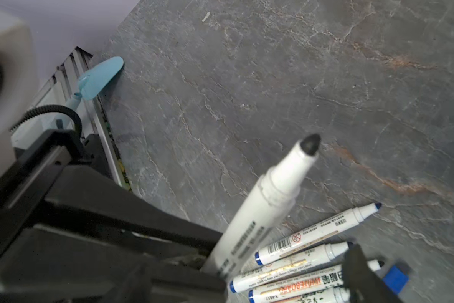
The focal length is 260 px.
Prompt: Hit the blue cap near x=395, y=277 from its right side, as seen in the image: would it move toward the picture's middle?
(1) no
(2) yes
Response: (2) yes

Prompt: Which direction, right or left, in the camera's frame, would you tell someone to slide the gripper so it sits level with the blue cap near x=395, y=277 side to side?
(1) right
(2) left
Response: (1) right

